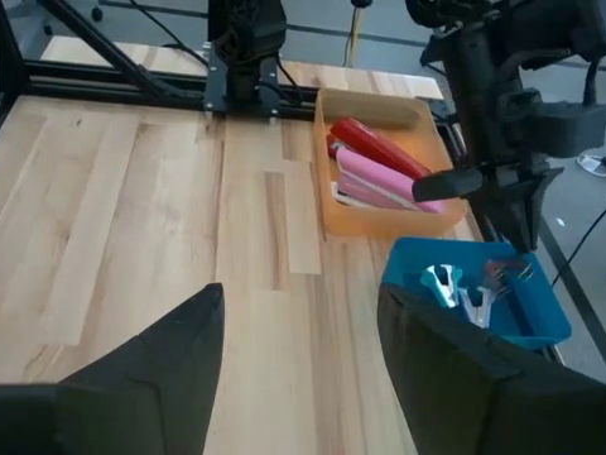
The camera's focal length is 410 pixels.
How far does the orange bin near (x=373, y=218) lie from the point of view of this shot? Round it. Reply in plain English. Estimated at 55 cm.
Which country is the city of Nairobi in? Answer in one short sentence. Nairobi is in Kenya.
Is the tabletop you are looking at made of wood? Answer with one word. Yes
Where along the depth axis is the blue bin near (x=524, y=324), counting from the camera? Round it. Reply in plain English. Somewhere near 53 cm.
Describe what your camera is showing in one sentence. A wooden table holds an orange bin of staplers and a blue bin of small staple removers, with a black robot arm reaching over the blue bin and dark gripper fingers in the foreground.
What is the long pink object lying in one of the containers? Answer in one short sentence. It looks like a stapler.
Ranking the spot at (x=89, y=101) and the staple removers near (x=479, y=310) by distance from the camera, which comes out farther? Reply in plain English. Probably the spot at (x=89, y=101).
